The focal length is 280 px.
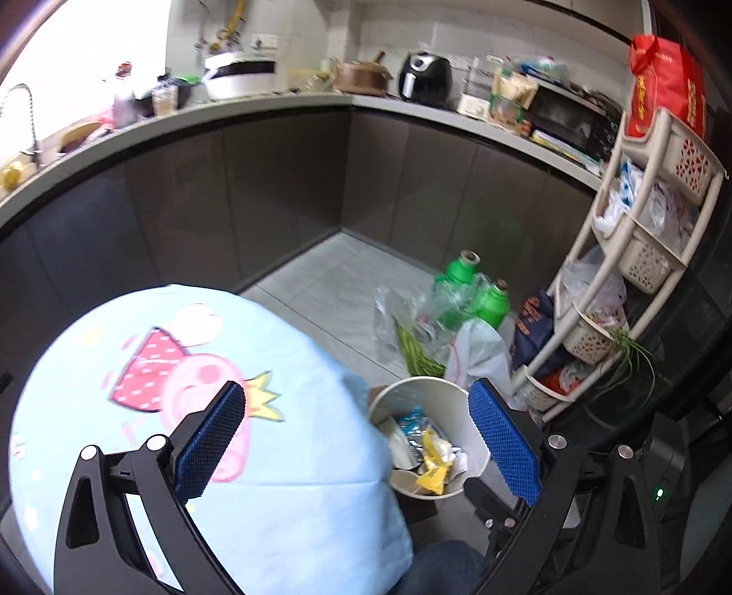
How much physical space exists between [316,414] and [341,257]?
1.228 metres

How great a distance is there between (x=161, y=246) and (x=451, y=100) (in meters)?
1.507

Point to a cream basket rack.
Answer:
(649, 256)

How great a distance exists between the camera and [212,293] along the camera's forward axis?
1.236ft

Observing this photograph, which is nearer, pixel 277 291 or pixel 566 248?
pixel 566 248

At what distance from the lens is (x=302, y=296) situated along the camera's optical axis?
121.9cm

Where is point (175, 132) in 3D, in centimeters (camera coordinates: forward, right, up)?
(56.0, -52.8, 50.4)

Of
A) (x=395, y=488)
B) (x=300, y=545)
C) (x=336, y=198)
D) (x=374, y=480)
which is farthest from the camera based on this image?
(x=336, y=198)

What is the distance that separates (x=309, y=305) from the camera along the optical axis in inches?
46.62

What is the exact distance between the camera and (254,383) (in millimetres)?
289

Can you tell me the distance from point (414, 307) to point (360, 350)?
26.5 cm

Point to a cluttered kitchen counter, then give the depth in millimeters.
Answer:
[283,103], 805 millimeters

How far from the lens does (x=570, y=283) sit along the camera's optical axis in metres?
0.693

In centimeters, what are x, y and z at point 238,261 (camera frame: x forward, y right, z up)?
(106.7, -49.5, 18.8)

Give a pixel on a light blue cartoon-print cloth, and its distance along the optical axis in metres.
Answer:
(192,366), 0.290 metres

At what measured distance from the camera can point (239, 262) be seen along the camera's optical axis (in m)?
1.074

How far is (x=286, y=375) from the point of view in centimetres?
30.1

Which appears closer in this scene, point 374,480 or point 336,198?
point 374,480

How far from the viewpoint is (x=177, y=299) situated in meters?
0.360

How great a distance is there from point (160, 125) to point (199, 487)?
0.866 meters
